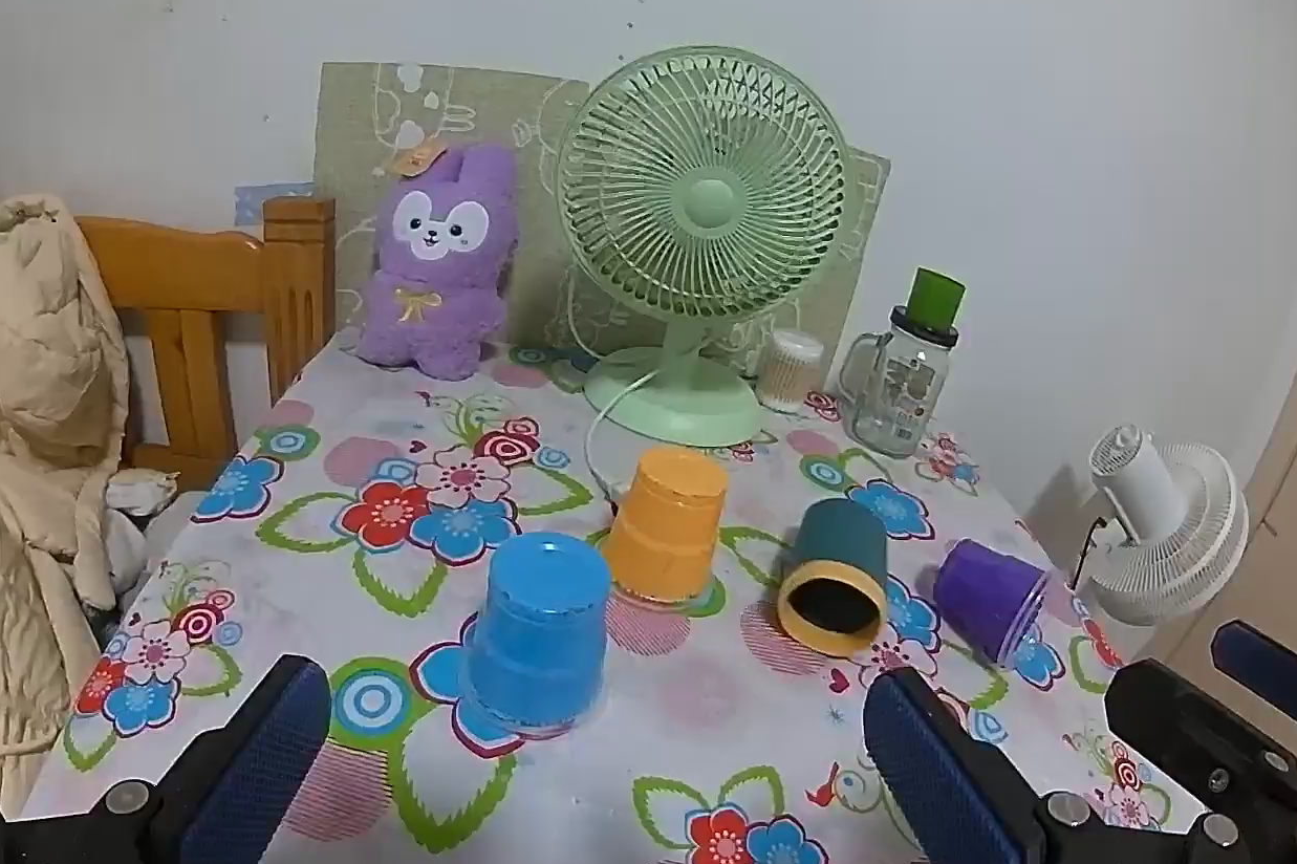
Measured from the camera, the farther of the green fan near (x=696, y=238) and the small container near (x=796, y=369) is the small container.
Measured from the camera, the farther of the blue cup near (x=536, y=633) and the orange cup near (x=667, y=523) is the orange cup.
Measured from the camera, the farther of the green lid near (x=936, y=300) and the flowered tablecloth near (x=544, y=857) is the green lid.
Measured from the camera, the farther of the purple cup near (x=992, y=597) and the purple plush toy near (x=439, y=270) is the purple plush toy.
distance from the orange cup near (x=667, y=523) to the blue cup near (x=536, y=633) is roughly 118 mm
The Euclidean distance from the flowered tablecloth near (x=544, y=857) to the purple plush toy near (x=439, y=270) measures 476 mm.
